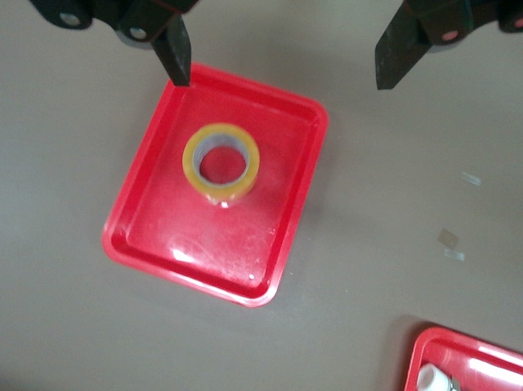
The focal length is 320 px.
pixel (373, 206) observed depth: 50 centimetres
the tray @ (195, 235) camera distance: 48 centimetres
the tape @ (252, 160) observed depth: 47 centimetres
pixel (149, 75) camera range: 54 centimetres
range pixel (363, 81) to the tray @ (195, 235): 39 centimetres
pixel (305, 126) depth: 53 centimetres
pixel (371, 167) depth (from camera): 52 centimetres
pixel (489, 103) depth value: 55 centimetres
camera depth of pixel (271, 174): 51 centimetres
